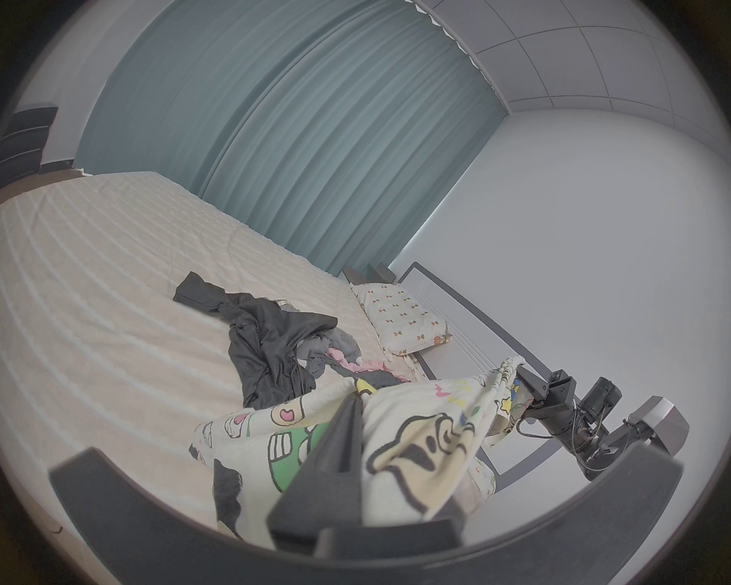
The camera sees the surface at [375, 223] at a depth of 169.0 cm.
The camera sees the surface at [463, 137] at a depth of 144.4 cm.
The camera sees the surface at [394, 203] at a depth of 163.3 cm.
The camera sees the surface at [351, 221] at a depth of 159.4 cm.
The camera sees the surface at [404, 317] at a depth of 112.5 cm.
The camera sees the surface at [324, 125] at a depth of 115.6 cm.
